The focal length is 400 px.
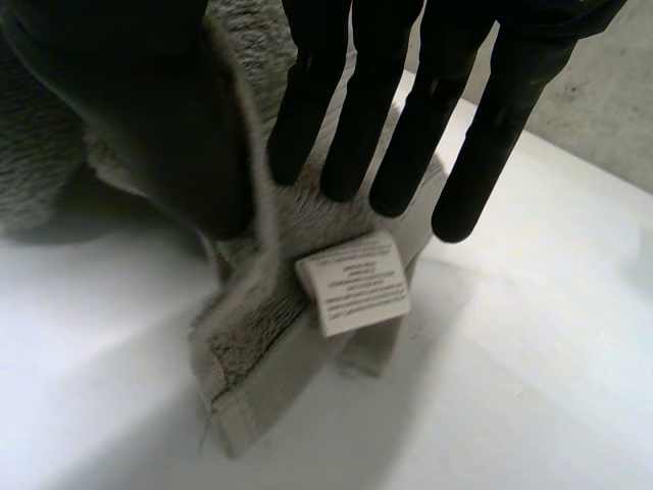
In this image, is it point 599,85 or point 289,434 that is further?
point 599,85

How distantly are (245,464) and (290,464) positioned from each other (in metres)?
0.01

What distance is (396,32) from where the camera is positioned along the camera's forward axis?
11.5 cm

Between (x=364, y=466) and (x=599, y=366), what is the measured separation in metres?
0.14

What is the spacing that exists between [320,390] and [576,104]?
24.51 inches

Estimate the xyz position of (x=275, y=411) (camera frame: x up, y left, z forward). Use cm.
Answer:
(-5.5, 1.5, 13.0)

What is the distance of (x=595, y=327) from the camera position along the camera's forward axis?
8.77 inches

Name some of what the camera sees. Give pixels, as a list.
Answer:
- white label (354, 281)

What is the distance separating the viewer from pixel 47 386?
12.3 cm

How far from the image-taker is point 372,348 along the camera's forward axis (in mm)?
160

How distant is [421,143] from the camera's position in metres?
0.13

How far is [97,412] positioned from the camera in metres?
0.12

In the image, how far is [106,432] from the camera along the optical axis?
0.384ft

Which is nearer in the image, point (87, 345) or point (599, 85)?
point (87, 345)

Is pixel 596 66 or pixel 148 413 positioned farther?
pixel 596 66

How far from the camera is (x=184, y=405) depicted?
126mm

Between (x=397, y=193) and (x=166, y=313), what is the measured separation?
0.09 m

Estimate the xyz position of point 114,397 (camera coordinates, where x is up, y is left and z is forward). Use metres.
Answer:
(-0.048, 0.064, 0.122)
